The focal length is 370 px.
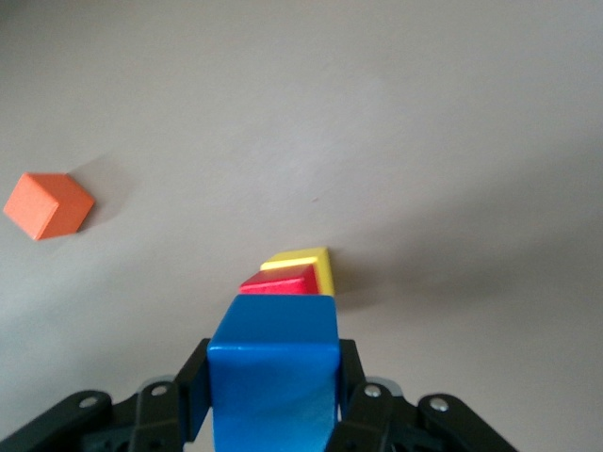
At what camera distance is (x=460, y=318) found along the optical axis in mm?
333

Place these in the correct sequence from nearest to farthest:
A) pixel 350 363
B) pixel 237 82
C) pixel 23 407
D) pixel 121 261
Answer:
pixel 350 363
pixel 237 82
pixel 121 261
pixel 23 407

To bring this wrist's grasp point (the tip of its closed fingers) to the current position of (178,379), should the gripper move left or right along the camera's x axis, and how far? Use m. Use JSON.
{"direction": "left", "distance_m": 0.031}

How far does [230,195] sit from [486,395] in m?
0.31

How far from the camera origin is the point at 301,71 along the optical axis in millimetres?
335

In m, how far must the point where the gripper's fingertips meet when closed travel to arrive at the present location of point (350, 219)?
0.20

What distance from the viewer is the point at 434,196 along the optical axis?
0.32m

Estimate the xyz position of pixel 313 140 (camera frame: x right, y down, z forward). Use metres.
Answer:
(0.009, -0.081, 0.341)

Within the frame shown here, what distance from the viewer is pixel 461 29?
0.30 metres

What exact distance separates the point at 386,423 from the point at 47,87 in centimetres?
47.4

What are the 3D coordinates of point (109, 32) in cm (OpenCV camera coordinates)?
(-20.0, -20.1, 37.2)

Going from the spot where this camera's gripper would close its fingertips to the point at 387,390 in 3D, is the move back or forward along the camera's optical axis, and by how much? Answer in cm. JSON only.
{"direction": "back", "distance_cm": 4.8}

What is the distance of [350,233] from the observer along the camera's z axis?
0.34 m

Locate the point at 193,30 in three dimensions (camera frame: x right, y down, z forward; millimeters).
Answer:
(-108, -192, 353)

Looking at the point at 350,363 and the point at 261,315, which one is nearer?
the point at 350,363

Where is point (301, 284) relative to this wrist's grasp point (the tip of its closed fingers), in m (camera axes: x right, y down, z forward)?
(0.009, -0.020, 0.087)

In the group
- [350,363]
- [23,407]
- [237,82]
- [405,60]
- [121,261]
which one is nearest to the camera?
[350,363]

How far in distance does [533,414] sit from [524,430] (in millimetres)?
18

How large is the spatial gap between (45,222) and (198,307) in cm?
17.2

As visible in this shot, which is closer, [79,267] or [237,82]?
[237,82]

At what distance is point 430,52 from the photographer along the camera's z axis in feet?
1.01

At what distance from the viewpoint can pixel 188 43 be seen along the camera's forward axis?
0.35m

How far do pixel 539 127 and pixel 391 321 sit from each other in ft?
0.69

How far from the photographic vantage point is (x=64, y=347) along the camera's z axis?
44.1 centimetres

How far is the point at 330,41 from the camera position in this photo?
326 millimetres

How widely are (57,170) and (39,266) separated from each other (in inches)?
4.77
